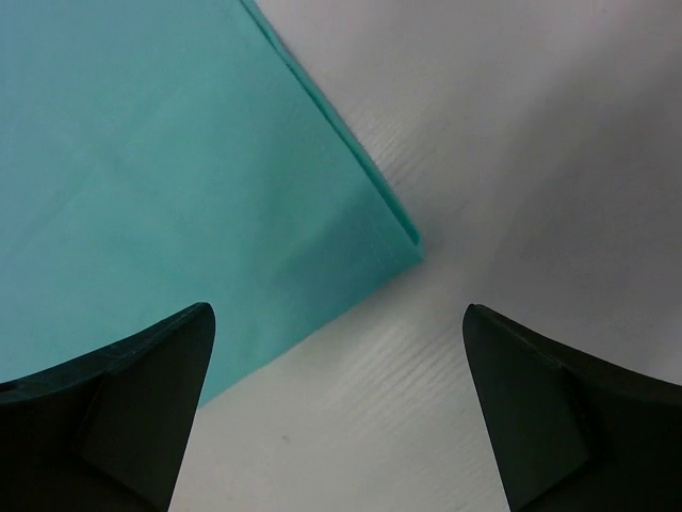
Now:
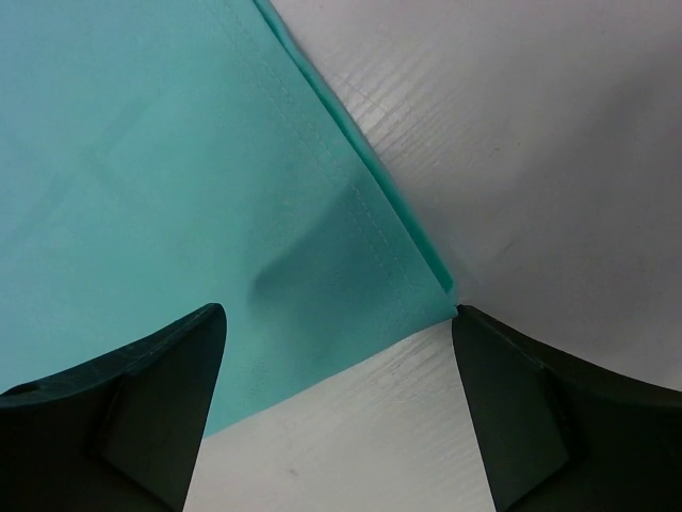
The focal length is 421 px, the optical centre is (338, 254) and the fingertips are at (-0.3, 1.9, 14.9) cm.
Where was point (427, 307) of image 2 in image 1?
[400, 258]
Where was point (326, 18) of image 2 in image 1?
[313, 21]
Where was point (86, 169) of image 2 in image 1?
[103, 159]
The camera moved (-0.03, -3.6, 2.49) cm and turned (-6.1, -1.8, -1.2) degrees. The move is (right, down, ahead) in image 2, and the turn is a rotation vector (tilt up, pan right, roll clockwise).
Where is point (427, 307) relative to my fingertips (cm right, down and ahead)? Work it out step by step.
In image 1: (400, 258)
Lens distortion: small
Corrected for the turn = (400, 258) rotated by (6.1, 1.8, 1.2) degrees = (414, 214)
Shift in y = 214 − 307 = -93 px
Pixels from centre = 214 − 254 = -40 px
Depth = (focal length × move down − pixels from centre × move ahead) / shift = (421 × (-3.6) − (-40) × 2.49) / (-93) = (-1515.6 − (-99.6)) / (-93) = -1416 / (-93) = 15.2 cm
Right of the camera = (x − centre x) × depth / focal length = (427 − 338) × 15.2 / 421 = 3.2 cm
Down from the camera = (y − centre y) × depth / focal length = (307 − 254) × 15.2 / 421 = 1.9 cm
Offset = (right, down, depth) − fingertips = (3.2, 1.9, 15.2) − (-0.3, 1.9, 14.9) = (3.5, 0.0, 0.3) cm
Between the fingers? maybe
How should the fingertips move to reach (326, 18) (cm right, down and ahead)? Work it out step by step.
In image 1: (313, 21)
Lens distortion: small
Corrected for the turn = (313, 21) rotated by (6.1, 1.8, 1.2) degrees = (331, -41)
Shift in y = -41 − 18 = -59 px
Pixels from centre = -41 − 254 = -295 px
Depth = (focal length × move down − pixels from centre × move ahead) / shift = (421 × (-3.6) − (-295) × 2.49) / (-59) = (-1515.6 − (-734.55)) / (-59) = -781.05 / (-59) = 13.2 cm
Right of the camera = (x − centre x) × depth / focal length = (326 − 338) × 13.2 / 421 = -0.4 cm
Down from the camera = (y − centre y) × depth / focal length = (18 − 254) × 13.2 / 421 = -7.4 cm
Offset = (right, down, depth) − fingertips = (-0.4, -7.4, 13.2) − (-0.3, 1.9, 14.9) = (-0.1, -9.3, -1.7) cm
Between the fingers? no
